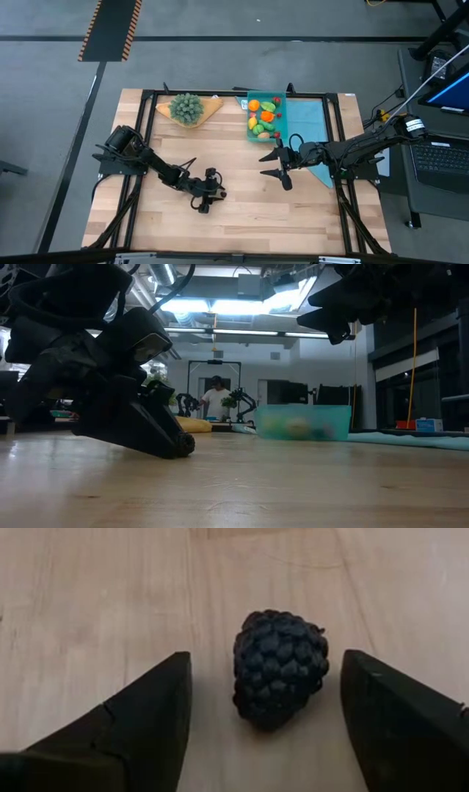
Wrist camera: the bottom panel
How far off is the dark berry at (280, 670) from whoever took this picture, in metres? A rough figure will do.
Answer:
0.09m
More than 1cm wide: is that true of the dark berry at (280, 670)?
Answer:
Yep
